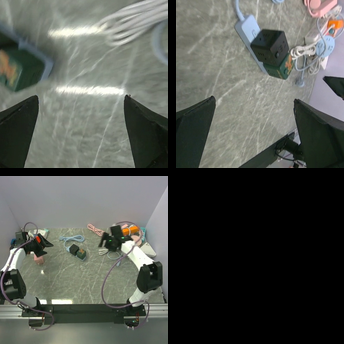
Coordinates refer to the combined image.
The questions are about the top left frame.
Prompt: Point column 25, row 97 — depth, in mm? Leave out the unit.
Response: 386

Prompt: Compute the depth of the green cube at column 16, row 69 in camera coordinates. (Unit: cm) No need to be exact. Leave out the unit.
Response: 26

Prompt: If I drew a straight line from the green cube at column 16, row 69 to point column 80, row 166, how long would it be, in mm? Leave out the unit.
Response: 259

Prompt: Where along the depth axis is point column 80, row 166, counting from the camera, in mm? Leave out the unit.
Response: 380

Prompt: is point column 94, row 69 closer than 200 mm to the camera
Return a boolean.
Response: False

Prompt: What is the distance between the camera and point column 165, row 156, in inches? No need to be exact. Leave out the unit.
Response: 3

